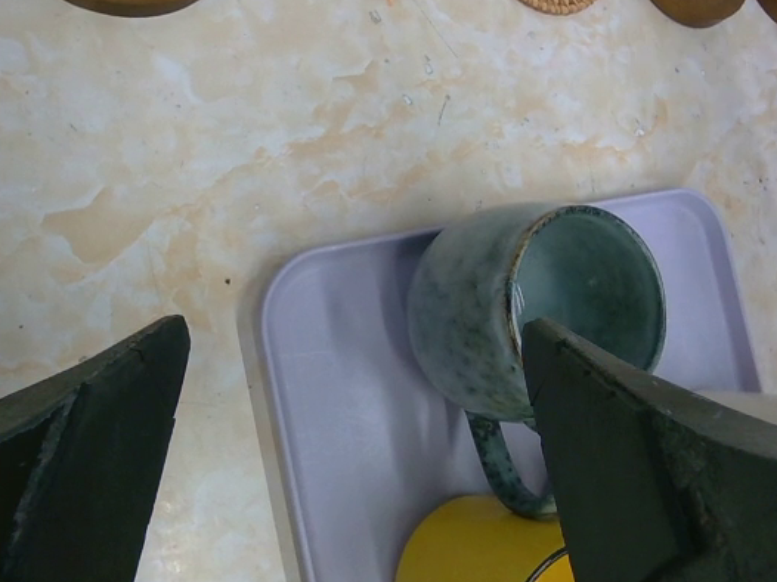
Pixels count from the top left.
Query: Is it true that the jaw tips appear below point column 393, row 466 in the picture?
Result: no
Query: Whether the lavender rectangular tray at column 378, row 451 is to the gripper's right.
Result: yes
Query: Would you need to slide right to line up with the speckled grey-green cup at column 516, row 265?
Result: yes
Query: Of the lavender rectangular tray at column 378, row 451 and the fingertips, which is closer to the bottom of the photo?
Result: the lavender rectangular tray at column 378, row 451
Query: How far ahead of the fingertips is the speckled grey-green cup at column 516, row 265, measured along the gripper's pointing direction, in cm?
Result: about 5.1 centimeters
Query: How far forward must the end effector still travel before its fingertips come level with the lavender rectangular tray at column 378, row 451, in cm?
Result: about 2.4 centimeters
